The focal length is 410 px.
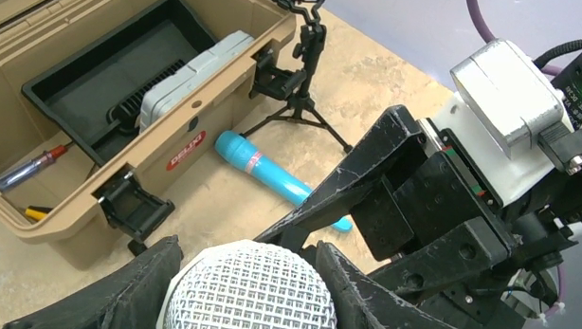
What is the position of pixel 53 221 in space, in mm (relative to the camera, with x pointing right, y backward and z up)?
(-220, -363, -53)

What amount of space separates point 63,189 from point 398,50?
67.0 cm

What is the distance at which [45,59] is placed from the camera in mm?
510

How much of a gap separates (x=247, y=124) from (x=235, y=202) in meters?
0.146

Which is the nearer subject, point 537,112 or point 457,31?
point 537,112

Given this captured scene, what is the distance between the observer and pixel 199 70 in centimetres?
51.9

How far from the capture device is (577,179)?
0.270 metres

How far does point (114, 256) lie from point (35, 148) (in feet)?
0.686

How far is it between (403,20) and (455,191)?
68.4 centimetres

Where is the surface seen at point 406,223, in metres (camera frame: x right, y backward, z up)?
(0.062, -0.222, -0.032)

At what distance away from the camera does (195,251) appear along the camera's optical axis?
54.6 centimetres

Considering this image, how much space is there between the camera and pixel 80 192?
381mm

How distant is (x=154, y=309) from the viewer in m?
0.111

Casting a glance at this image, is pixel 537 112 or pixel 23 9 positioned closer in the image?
pixel 537 112

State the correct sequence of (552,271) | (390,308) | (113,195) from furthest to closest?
(552,271) → (113,195) → (390,308)

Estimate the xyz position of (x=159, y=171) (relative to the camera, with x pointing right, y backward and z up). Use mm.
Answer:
(-170, -516, -9)

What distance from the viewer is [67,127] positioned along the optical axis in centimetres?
50.5

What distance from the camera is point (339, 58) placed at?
0.801m

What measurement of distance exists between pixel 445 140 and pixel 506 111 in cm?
5.5

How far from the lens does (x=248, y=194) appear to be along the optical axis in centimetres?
60.7

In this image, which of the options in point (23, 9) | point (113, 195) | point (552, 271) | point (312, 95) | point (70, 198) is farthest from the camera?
point (312, 95)

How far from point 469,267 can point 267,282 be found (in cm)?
12.7

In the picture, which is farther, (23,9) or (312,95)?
(312,95)
